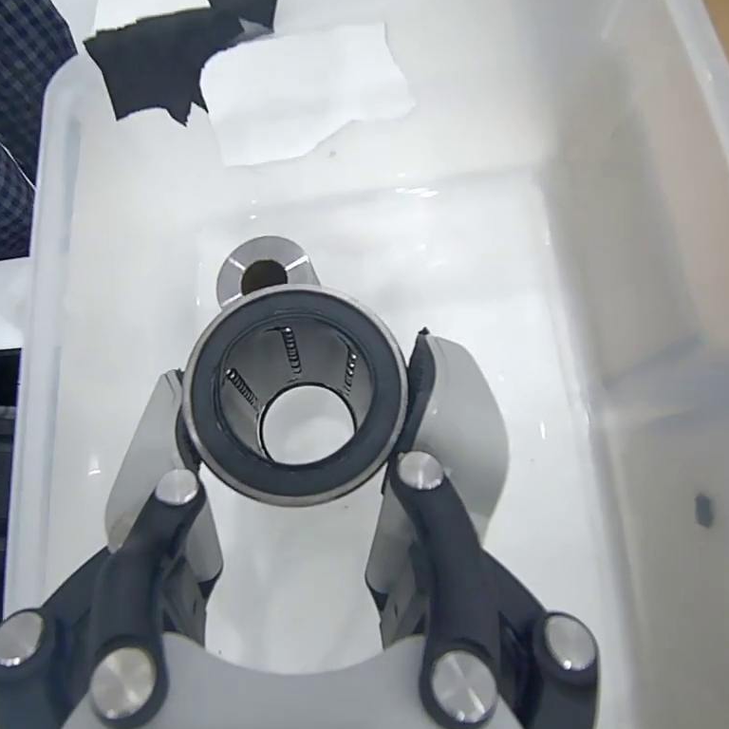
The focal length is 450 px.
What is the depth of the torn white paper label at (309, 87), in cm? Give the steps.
Real span ≈ 7.0 cm
Opposite edges: (210, 120), (394, 60)
Span in pixels = sqrt((394 - 210)^2 + (120 - 60)^2) = 194 px
Distance from the camera = focal length * real span / span in pixels = 450 * 7.0 / 194 = 16.2 cm
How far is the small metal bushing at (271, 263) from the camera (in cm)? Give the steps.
Real span ≈ 3.6 cm
Opposite edges: (216, 278), (307, 255)
Span in pixels = sqrt((307 - 216)^2 + (278 - 255)^2) = 94 px
Distance from the camera = focal length * real span / span in pixels = 450 * 3.6 / 94 = 17.2 cm
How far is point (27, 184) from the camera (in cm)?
67.2
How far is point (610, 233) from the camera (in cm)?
15.5
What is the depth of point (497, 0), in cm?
13.0
